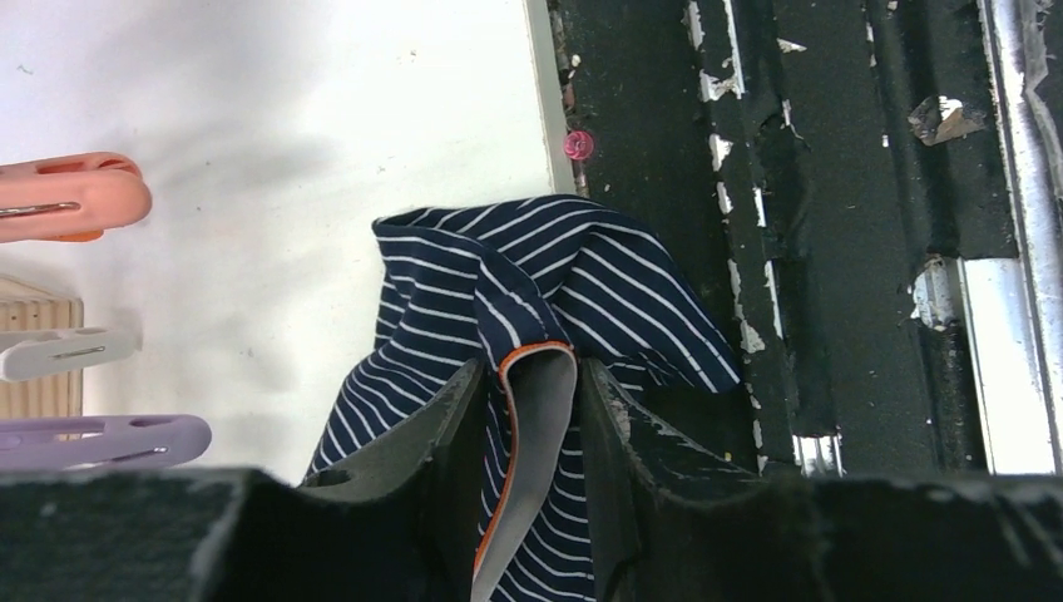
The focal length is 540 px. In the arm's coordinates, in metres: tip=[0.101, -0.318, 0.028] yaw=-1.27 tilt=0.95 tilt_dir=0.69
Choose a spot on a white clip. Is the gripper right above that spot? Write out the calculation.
White clip: at (38, 351)
Going straight down, the gripper lands at: (532, 370)
Offset right in the picture ≈ -0.212 m
Offset up in the picture ≈ -0.002 m
Picture right, in the arm's axes = (cos(yaw), sin(yaw)) = (cos(-1.27), sin(-1.27)) = (0.296, -0.955)
Picture up, in the arm's axes = (-sin(yaw), cos(yaw)) = (0.955, 0.296)
Move = offset right × picture right + offset up × picture up = -0.212 × (0.296, -0.955) + (-0.002) × (0.955, 0.296) = (-0.065, 0.202) m
New position = tip + move = (0.101, -0.318) + (-0.065, 0.202) = (0.036, -0.116) m
Distance to move = √((-0.065)² + 0.202²) = 0.212 m
Lined up (within 0.02 m)? 0.212 ≥ 0.02, so no
